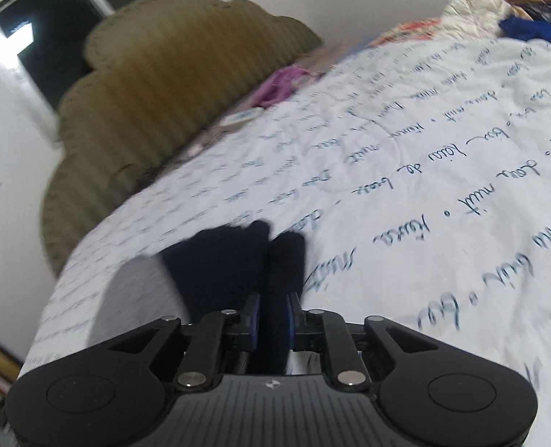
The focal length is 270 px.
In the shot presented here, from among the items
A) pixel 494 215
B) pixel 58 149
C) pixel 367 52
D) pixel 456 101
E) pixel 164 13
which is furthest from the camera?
pixel 164 13

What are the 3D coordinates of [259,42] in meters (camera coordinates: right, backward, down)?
(-0.089, -1.349, -1.074)

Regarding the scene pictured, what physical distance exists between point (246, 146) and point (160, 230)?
8.89 inches

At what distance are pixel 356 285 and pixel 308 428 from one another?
0.145m

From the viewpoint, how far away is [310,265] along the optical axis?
213 millimetres

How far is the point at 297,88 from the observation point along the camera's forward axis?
0.778 m

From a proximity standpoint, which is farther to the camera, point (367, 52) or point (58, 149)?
point (58, 149)

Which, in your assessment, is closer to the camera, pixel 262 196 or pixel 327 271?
pixel 327 271

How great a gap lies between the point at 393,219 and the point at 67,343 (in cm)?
54.8

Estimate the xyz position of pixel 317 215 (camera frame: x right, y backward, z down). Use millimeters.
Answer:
(39, -255, -8)

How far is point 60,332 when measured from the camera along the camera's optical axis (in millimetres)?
406

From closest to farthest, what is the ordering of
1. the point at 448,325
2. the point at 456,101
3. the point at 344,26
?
the point at 448,325 < the point at 456,101 < the point at 344,26

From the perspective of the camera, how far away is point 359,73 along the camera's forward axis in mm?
480

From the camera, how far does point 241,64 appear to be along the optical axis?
1.291 m

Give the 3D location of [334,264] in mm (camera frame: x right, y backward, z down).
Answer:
(45, -200, 31)

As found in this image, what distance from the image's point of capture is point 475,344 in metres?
0.105

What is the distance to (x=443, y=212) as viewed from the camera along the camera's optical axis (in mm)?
177

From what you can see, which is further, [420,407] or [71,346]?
[71,346]

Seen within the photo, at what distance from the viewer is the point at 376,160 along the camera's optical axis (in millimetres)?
264

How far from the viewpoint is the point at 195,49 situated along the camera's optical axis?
3.626ft

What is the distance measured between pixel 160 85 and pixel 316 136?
99.3 centimetres

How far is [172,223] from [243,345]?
387mm

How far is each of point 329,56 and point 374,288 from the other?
134.5 cm
